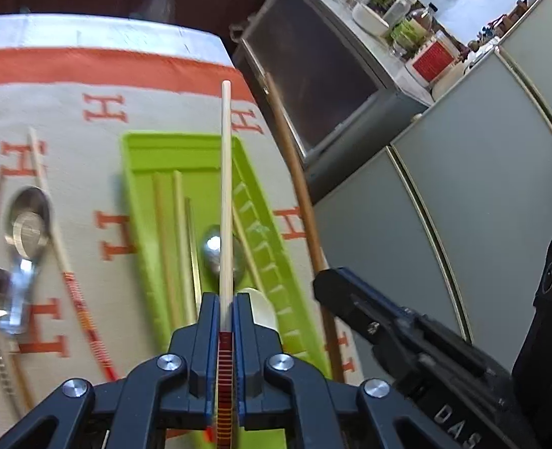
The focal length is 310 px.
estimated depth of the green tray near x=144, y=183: 265 millimetres
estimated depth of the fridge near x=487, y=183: 473 millimetres
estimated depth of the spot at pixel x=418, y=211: 592 millimetres
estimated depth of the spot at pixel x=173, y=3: 774 millimetres
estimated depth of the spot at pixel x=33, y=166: 209 millimetres
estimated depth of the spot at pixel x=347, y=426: 67 millimetres
